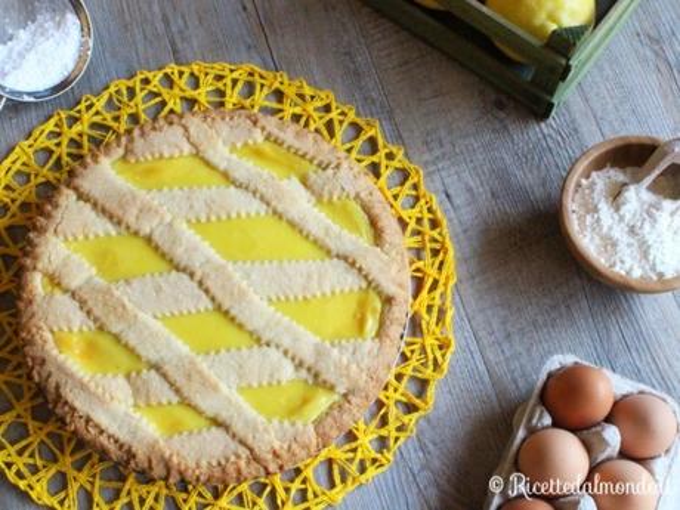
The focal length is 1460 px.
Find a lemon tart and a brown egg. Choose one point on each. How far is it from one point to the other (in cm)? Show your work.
Lemon tart: pixel (215, 297), depth ≈ 95.8 cm
Brown egg: pixel (578, 396), depth ≈ 93.2 cm
Gap in the image plane ≈ 24.2 cm
Depth gap = 95.8 - 93.2 = 2.6 cm
Straight-line distance = √(gap in the image plane² + depth gap²) = √(24.2² + 2.6²) = 24.3 cm
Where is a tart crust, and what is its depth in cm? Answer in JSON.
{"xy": [345, 247], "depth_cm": 97.1}
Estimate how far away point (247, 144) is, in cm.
99.4
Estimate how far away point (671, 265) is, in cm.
97.1
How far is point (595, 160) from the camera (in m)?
0.992
